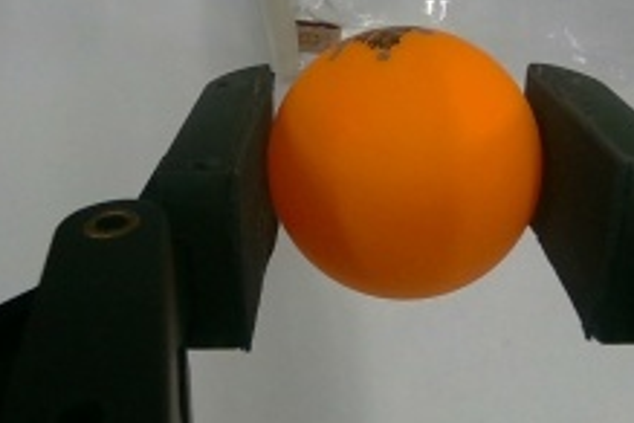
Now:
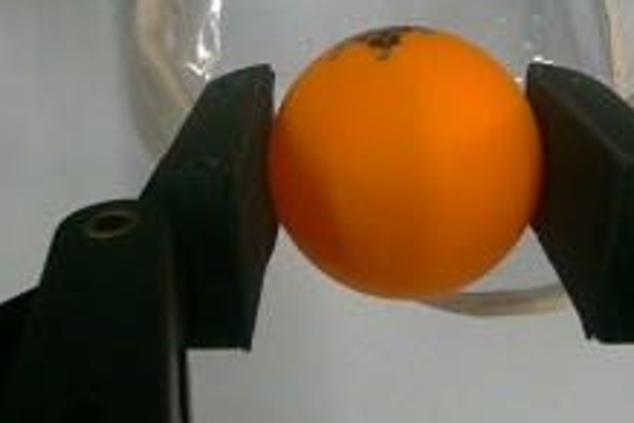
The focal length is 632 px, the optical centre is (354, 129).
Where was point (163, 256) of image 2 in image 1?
on the gripper
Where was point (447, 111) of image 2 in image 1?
moved
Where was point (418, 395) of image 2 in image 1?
[531, 296]
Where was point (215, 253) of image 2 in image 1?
on the gripper
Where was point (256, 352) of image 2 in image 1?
hidden
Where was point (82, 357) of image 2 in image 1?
on the gripper
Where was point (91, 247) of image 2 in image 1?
on the gripper
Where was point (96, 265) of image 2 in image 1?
on the gripper
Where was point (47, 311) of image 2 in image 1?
on the gripper
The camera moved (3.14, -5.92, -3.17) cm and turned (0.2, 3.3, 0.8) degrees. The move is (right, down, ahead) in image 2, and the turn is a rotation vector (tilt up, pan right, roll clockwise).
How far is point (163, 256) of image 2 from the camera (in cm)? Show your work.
Same point in image 1: it moves with the camera, so can't triangulate
Depth by eye ≈ 6.8 cm
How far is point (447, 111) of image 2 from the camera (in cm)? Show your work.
Same point in image 1: it moved, so can't triangulate
Depth by eye ≈ 9.0 cm
